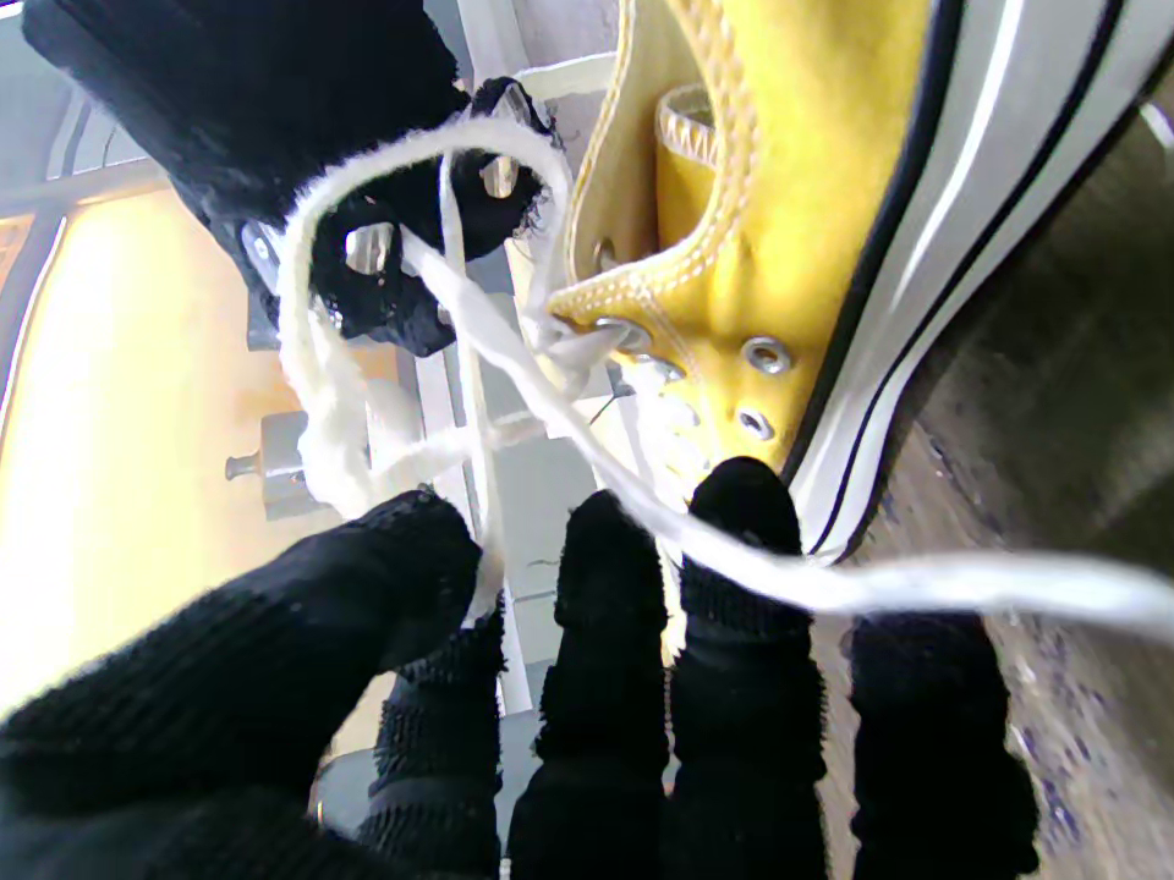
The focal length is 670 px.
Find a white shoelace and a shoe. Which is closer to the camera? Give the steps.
White shoelace: at (1107, 594), depth ≈ 10.5 cm
Shoe: at (841, 144), depth ≈ 8.0 cm
Compare the depths: 8.0 < 10.5
Answer: shoe
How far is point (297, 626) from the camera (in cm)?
6.6
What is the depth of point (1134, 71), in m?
0.077
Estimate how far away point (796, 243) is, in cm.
9.5
